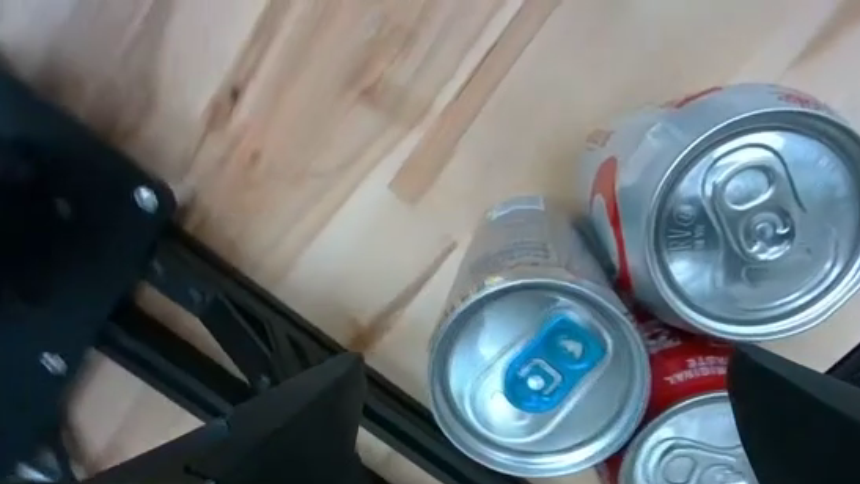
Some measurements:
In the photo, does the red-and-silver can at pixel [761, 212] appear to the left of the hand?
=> no
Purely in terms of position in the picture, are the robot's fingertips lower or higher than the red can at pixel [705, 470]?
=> higher
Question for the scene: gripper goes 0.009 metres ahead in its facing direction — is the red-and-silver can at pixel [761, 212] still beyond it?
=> yes
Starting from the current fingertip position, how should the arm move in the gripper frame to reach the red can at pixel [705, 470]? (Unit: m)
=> right 0.05 metres, down 0.04 metres, forward 0.02 metres
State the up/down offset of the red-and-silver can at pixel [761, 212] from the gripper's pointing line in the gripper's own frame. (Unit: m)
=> up 0.03 metres
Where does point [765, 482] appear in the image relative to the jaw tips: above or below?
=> below
